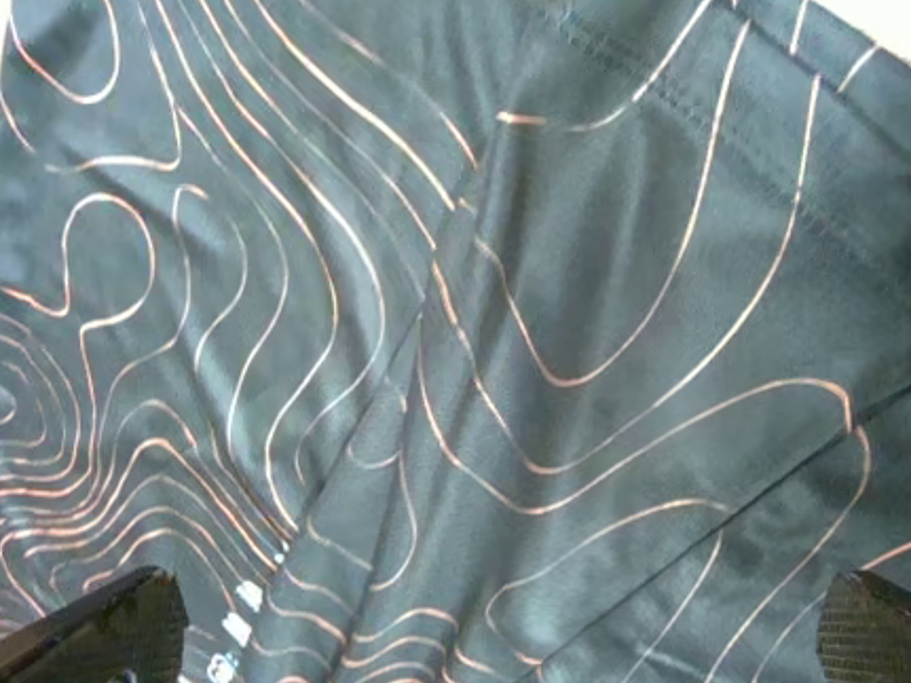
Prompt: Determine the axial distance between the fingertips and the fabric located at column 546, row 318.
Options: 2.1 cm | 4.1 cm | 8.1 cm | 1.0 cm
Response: 8.1 cm

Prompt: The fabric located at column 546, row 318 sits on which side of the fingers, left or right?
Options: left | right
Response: right

